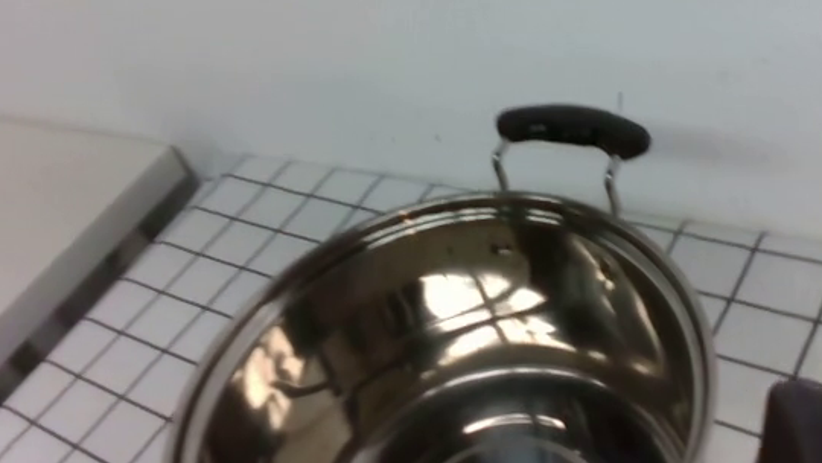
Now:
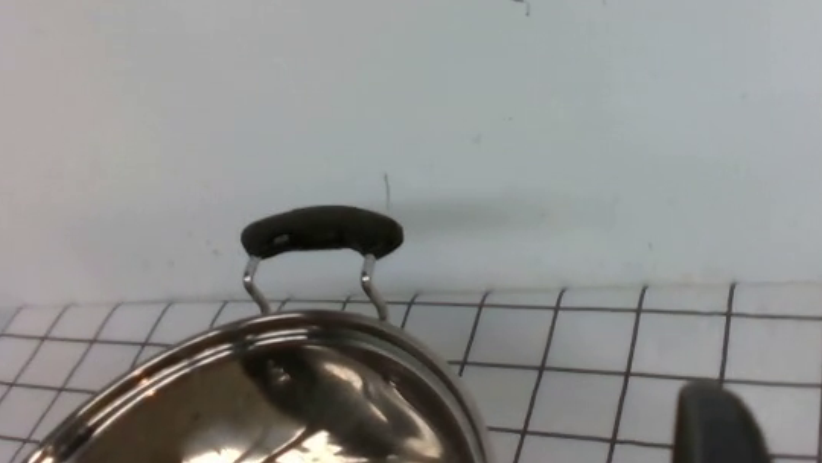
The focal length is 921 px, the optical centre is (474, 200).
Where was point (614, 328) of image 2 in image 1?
[810, 277]
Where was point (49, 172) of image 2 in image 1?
[309, 37]
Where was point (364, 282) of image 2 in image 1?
[608, 180]
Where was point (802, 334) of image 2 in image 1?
out of view
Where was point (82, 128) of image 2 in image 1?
[352, 2]
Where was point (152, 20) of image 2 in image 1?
out of view
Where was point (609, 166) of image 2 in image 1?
out of view
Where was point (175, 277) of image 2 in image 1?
[392, 154]
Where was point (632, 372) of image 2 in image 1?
out of view
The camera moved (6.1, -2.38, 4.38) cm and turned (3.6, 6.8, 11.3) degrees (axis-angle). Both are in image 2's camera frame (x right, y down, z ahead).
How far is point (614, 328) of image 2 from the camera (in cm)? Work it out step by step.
In image 1: (810, 277)
Lens distortion: small
With the camera's turn undone = (810, 277) rotated by (-3.6, -6.8, -11.3) degrees = (706, 277)
Parallax in x = 706 − 614 = 92 px
Pixels from centre = 706 − 474 = 232 px
Depth = (focal length × move right − pixels from centre × move ahead) ÷ parallax = (921 × 6.1 − 232 × 4.38) ÷ 92 = (5618.1 − 1016.16) ÷ 92 = 4601.94 ÷ 92 = 50.0 cm
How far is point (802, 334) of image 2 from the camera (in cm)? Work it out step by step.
In image 1: out of view, so can't triangulate
Estimated depth ≈ 46.9 cm
